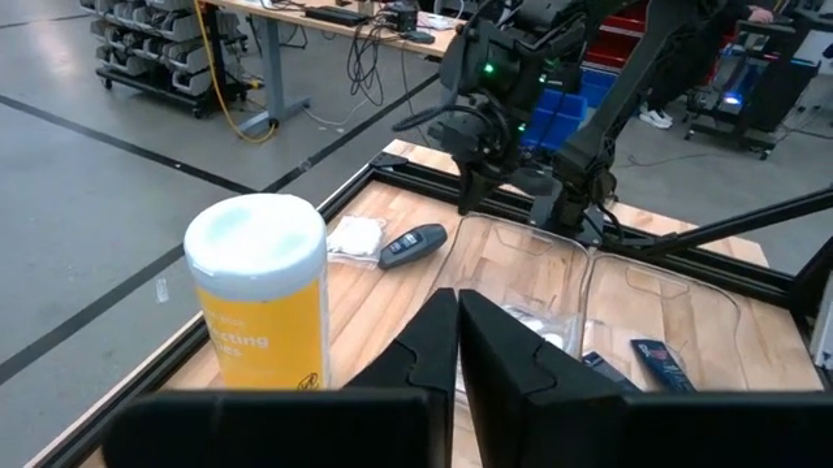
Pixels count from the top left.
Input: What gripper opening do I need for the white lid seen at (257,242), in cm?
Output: 10.2cm
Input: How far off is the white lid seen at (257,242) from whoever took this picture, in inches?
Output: 12.6in
